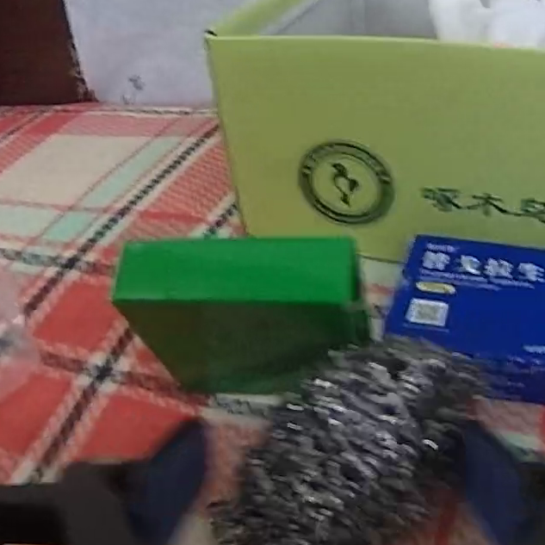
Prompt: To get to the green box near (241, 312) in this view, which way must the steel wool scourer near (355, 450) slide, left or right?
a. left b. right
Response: a. left

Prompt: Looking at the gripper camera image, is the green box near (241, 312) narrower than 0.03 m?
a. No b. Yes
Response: a. No

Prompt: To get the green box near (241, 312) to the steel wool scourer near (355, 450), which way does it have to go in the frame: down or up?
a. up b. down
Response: b. down

